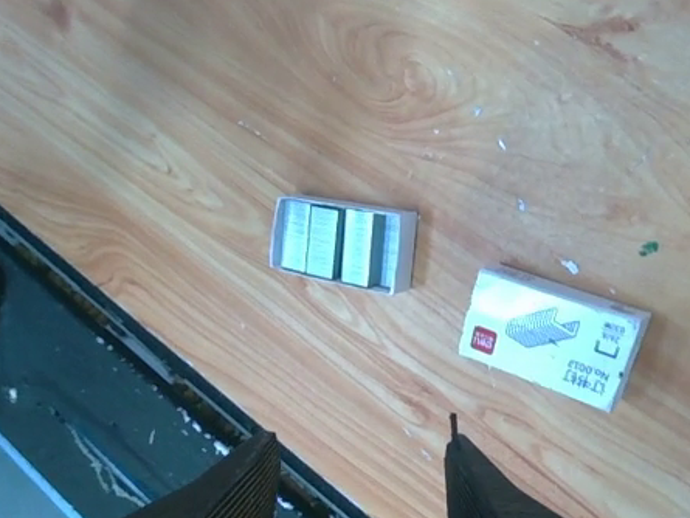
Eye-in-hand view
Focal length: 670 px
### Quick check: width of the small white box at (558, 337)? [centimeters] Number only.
3.2

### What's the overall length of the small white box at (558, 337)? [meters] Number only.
0.054

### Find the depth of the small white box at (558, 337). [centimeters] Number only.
20.9

